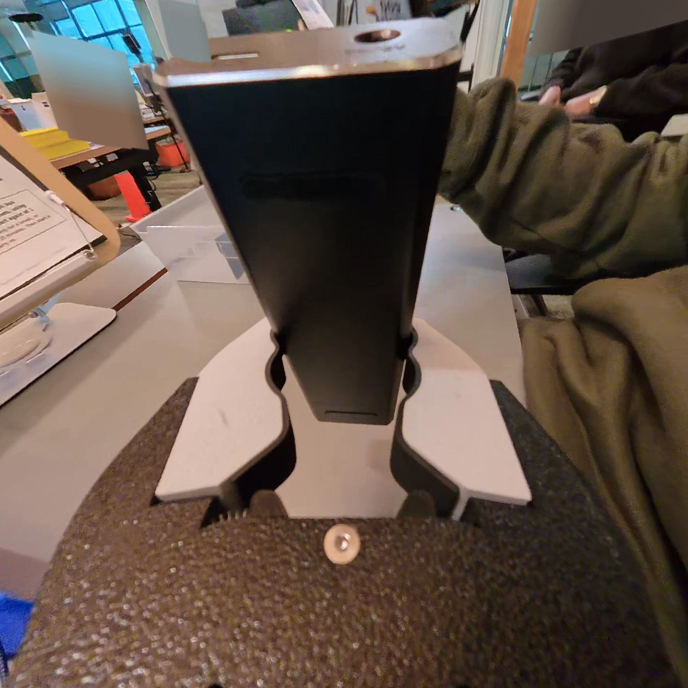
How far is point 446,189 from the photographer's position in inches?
14.49

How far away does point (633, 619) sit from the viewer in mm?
44

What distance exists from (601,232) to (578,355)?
17.2cm

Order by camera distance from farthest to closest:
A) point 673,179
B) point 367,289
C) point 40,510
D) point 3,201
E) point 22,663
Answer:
point 3,201 → point 673,179 → point 40,510 → point 367,289 → point 22,663

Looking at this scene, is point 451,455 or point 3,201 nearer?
point 451,455

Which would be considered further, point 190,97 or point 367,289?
point 367,289

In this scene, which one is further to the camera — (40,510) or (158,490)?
(40,510)

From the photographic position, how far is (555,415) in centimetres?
23.6

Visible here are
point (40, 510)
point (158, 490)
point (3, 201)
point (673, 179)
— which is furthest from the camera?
point (3, 201)

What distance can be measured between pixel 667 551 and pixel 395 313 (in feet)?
0.80

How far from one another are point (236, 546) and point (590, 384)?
291mm

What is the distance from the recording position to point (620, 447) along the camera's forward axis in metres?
0.20

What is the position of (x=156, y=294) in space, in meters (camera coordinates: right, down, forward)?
(-0.318, -0.085, 0.496)

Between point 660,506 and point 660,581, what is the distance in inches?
1.85

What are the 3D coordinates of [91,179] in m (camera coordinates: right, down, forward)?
(-1.366, -0.889, 1.582)

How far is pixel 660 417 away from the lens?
0.646ft

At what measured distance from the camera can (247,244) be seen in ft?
0.24

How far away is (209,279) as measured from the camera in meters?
0.50

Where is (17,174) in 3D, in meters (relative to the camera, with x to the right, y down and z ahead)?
(-0.398, -0.206, 0.357)

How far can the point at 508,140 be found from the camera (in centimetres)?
32.7

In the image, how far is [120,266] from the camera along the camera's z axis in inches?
23.56

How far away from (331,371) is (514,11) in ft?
13.44

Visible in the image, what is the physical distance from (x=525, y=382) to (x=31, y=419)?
0.52 m
